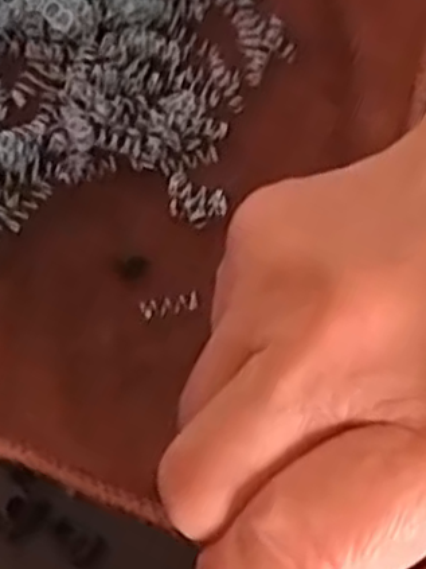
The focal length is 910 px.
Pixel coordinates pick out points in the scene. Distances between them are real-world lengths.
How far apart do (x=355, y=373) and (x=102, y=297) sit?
14.0cm

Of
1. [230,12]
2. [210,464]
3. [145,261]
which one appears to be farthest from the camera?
[230,12]

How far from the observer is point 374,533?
0.488ft

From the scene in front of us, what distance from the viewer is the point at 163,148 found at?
0.952 ft

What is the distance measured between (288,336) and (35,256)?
142 mm

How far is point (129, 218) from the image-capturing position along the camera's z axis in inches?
11.22

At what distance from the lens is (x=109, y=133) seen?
292 mm

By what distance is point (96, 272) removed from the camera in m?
0.281

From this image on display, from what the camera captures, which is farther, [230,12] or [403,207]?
[230,12]

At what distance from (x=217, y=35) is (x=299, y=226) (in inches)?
5.94

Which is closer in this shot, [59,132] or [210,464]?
[210,464]

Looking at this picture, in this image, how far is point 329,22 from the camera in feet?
1.012

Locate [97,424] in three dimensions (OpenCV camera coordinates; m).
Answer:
(-0.034, 0.041, 0.263)

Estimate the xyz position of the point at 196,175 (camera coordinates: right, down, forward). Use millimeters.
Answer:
(-5, -34, 286)

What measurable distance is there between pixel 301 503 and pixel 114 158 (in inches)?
6.46

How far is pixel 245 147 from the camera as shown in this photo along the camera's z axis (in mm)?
291

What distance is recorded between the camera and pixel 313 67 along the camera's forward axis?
30.1 centimetres

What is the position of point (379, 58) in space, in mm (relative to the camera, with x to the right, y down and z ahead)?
(54, -74, 302)

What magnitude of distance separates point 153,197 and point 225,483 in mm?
141

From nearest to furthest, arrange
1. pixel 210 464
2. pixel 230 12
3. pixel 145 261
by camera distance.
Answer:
pixel 210 464 < pixel 145 261 < pixel 230 12

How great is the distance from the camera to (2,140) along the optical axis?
29.5 cm

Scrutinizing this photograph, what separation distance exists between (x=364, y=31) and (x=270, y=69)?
3.4 centimetres
